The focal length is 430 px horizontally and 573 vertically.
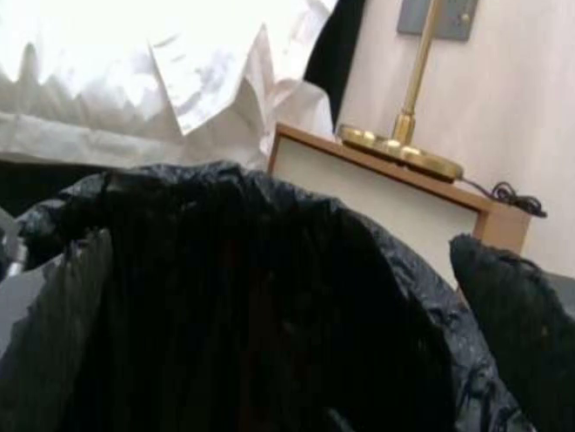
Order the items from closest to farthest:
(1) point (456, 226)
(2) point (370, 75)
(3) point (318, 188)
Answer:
(1) point (456, 226), (3) point (318, 188), (2) point (370, 75)

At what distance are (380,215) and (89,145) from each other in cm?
44.0

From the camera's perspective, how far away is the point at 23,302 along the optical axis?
0.261 ft

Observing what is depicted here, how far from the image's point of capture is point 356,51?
45.90 inches

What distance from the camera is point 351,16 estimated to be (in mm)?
1149

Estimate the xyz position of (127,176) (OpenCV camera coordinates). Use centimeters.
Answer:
(-10.2, -1.9, 26.3)

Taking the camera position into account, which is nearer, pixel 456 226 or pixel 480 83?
pixel 456 226

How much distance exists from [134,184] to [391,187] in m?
0.479

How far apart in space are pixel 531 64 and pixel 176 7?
73.9cm

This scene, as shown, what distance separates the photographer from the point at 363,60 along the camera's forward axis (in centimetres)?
115.3

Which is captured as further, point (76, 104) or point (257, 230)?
point (76, 104)

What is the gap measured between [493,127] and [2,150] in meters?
0.934

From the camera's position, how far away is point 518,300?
10.6cm

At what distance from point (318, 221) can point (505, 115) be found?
832mm

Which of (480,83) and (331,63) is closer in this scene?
(480,83)

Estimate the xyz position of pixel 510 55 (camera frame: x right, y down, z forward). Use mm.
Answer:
(475, -256, 966)

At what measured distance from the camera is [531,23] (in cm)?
94.6

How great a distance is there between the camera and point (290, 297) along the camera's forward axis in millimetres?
296

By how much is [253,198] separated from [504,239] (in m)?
0.554

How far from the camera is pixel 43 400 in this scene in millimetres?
80

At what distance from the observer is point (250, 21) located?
65.8cm

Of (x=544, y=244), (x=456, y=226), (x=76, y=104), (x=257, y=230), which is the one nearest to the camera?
(x=257, y=230)

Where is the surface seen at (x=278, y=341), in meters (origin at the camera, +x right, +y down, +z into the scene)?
(-0.006, 0.068, 0.303)
